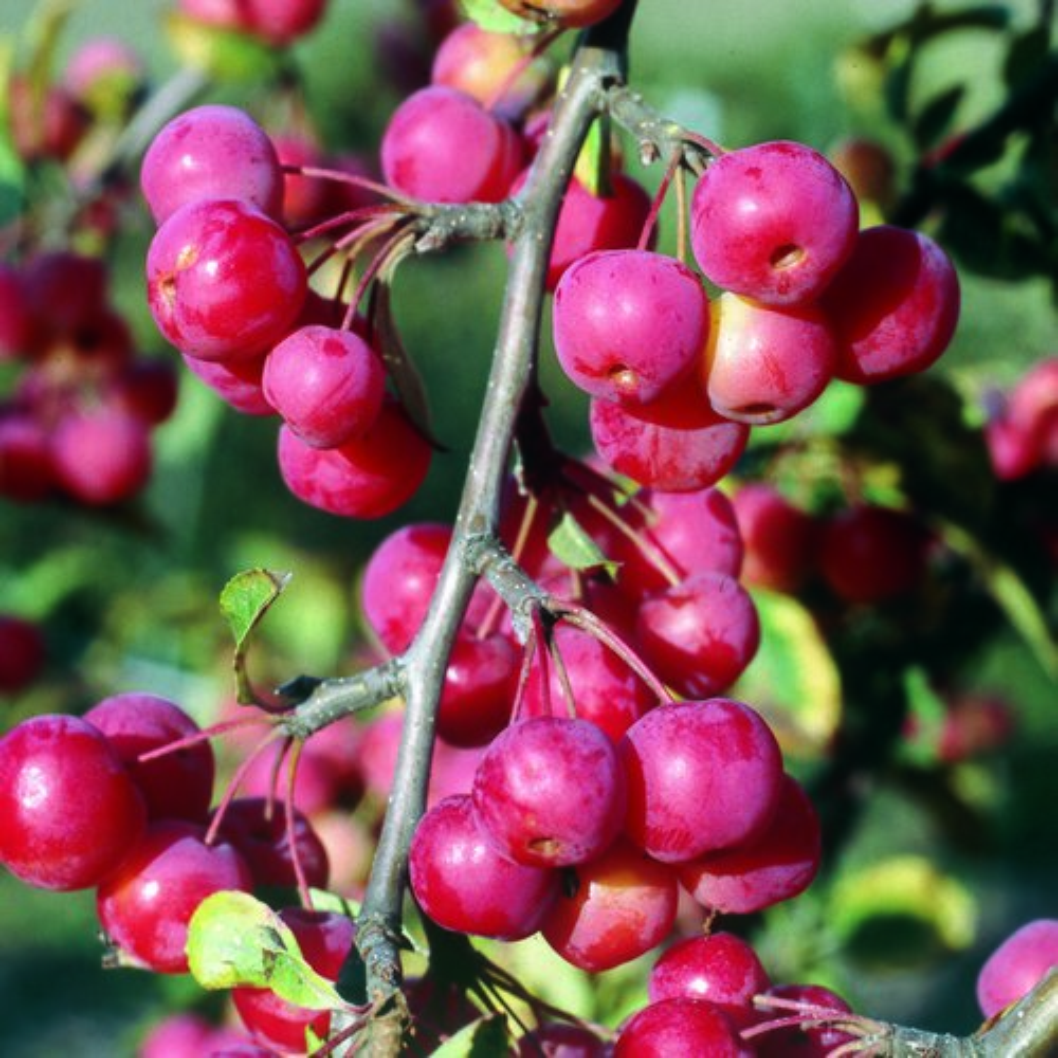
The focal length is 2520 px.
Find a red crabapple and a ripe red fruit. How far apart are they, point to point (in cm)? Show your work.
Red crabapple: at (699, 777), depth ≈ 42.4 cm
Ripe red fruit: at (773, 223), depth ≈ 42.7 cm
Gap across the image ≈ 9.4 cm
Depth gap = 42.7 − 42.4 = 0.3 cm
Straight-line distance = √(gap across the image² + depth gap²) = √(9.4² + 0.3²) = 9.4 cm
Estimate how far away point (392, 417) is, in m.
0.490
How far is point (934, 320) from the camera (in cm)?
46.2
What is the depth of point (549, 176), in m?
0.477
